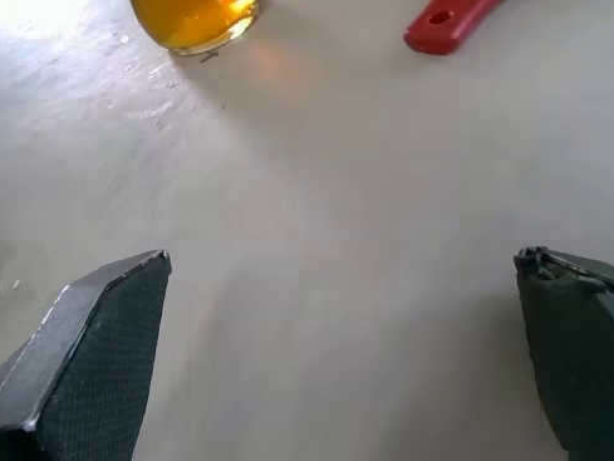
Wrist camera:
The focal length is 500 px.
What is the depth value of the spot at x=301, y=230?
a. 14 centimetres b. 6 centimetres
a. 14 centimetres
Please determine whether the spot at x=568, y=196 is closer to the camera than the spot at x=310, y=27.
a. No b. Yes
b. Yes
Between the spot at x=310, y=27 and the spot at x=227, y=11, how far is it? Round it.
4 centimetres
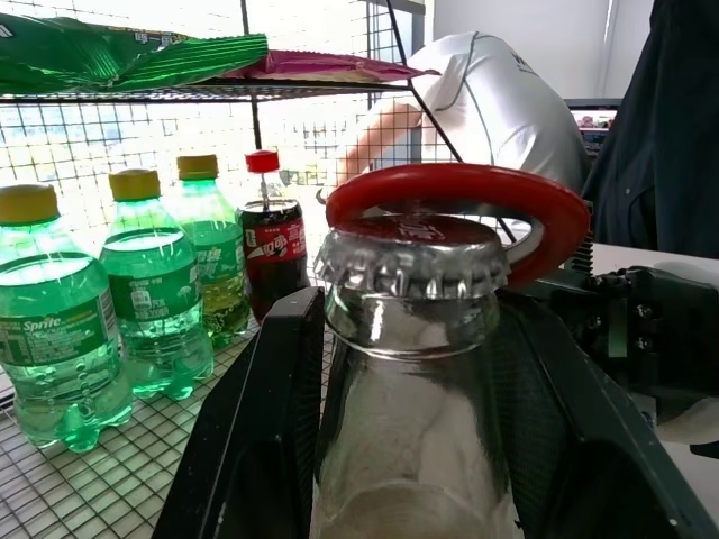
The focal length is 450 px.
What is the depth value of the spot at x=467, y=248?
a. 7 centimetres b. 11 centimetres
a. 7 centimetres
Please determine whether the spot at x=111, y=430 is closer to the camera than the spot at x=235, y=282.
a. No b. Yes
b. Yes
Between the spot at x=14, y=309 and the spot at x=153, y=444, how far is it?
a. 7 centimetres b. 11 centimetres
b. 11 centimetres
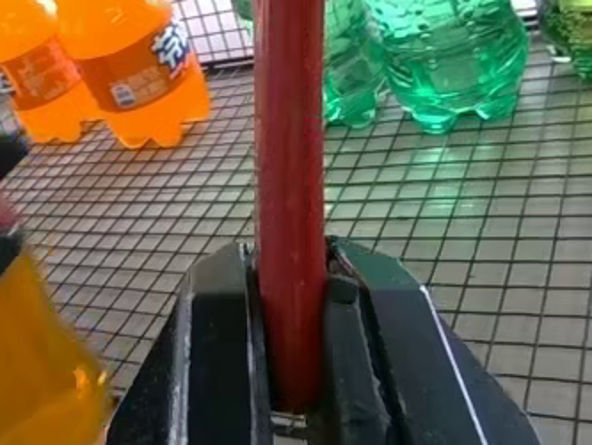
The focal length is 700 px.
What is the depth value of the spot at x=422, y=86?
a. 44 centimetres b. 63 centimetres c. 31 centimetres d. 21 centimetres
c. 31 centimetres
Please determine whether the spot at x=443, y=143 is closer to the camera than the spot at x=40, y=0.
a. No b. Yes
b. Yes
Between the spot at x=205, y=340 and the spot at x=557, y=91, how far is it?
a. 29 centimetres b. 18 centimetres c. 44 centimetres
a. 29 centimetres
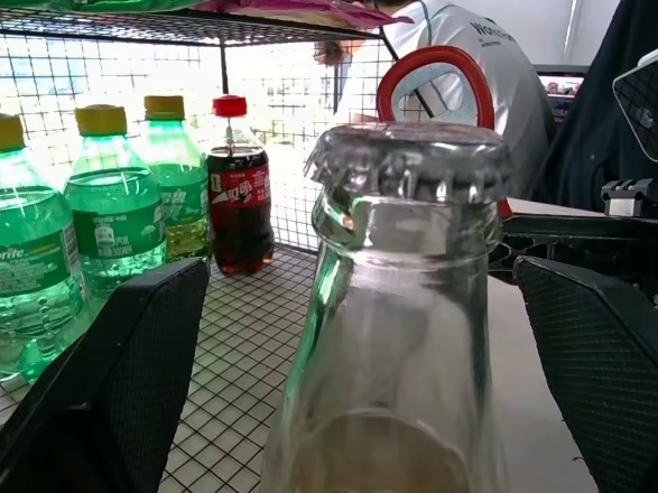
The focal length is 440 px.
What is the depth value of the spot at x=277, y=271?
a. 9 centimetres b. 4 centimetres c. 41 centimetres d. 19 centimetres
c. 41 centimetres
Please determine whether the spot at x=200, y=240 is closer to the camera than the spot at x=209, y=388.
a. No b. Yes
a. No
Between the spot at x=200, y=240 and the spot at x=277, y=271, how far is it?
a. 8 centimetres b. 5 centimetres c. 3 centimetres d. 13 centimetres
a. 8 centimetres
